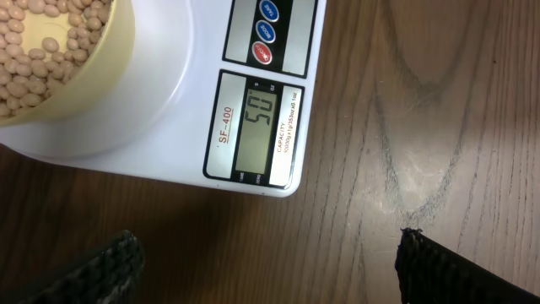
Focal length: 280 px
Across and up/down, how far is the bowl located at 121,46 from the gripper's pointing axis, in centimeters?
6.9 centimeters to the left; 6.1 centimeters up
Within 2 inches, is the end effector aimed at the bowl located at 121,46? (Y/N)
N
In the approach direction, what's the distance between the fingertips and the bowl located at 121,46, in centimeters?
6.3 centimeters
